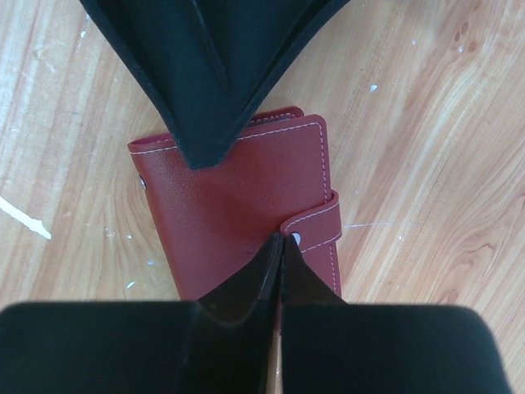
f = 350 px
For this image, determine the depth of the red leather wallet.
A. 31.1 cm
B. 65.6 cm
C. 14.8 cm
C.
